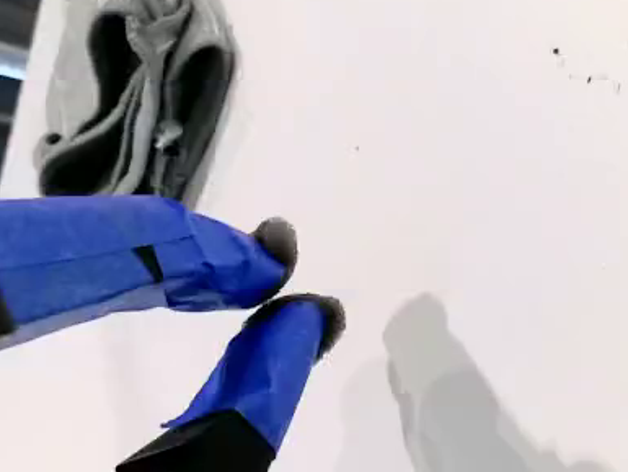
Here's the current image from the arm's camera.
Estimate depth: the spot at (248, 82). 24.0 cm
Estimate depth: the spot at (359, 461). 16.2 cm
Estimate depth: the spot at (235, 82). 24.9 cm
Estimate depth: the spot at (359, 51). 18.9 cm
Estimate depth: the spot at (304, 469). 17.9 cm
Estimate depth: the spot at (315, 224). 19.3 cm
